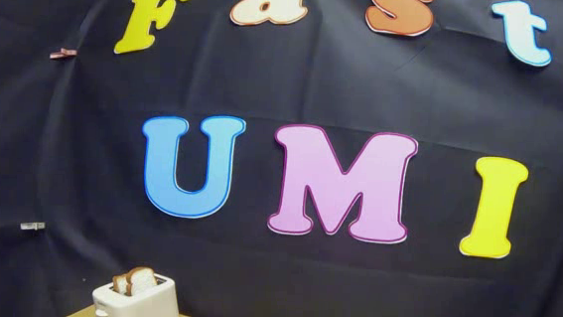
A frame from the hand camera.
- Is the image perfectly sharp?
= No, it looks slightly soft and smeared, though the large letters are still easy to read.
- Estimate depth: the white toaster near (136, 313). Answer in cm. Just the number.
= 62
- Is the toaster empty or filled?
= Filled with bread
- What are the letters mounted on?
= They are on a dark, slightly wrinkled backdrop.
